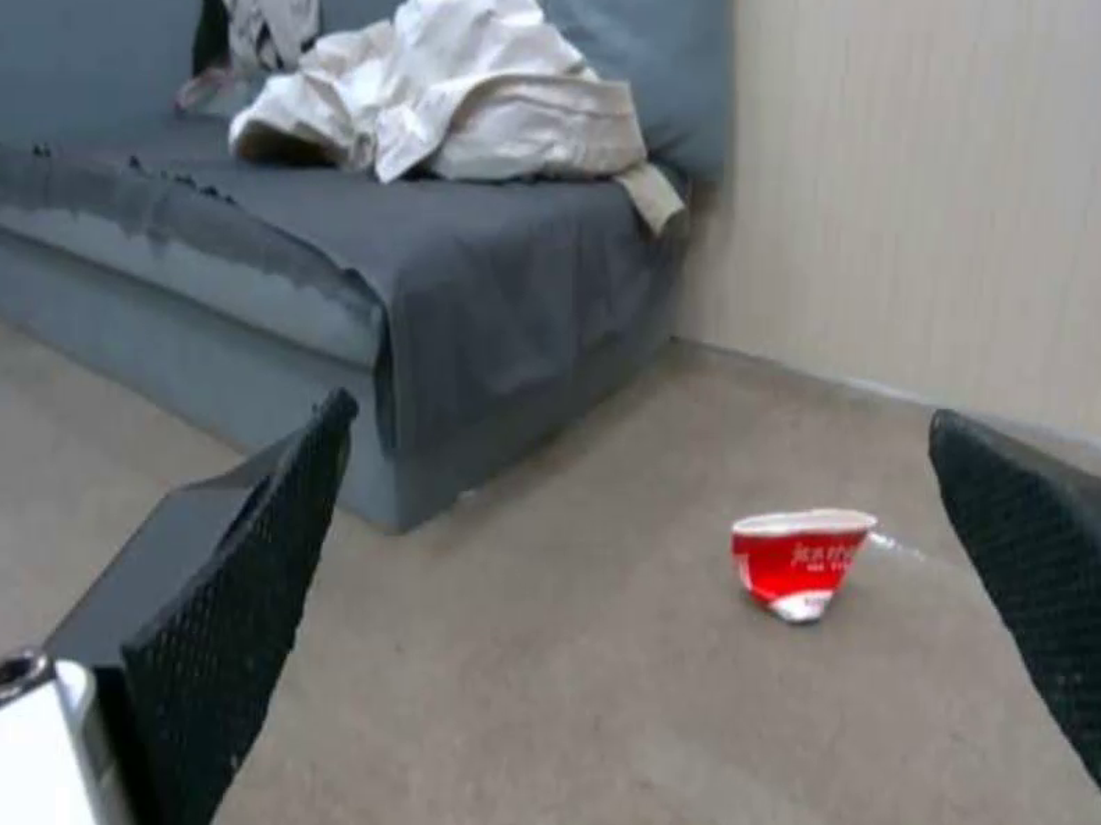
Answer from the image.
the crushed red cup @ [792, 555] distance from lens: 29 in
